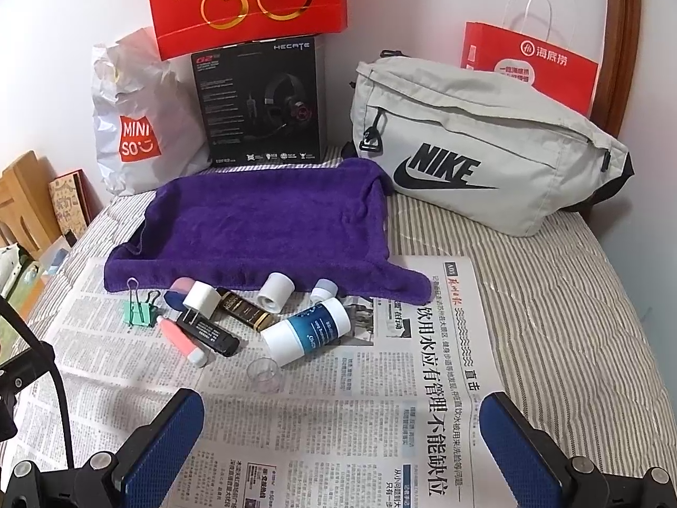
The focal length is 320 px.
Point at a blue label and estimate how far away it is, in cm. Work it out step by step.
Location: (316, 329)
Opposite edges: (306, 310), (323, 345)
Size in pixels = sqrt((323 - 306)^2 + (345 - 310)^2) = 39 px
Real size: about 3.4 cm
Distance from the camera = focal length * real size / size in pixels = 320 * 3.4 / 39 = 27.9 cm
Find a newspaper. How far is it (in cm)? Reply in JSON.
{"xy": [351, 496], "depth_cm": 21.0}
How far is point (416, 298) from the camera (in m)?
0.324
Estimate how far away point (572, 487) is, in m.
0.055
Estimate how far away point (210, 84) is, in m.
0.421
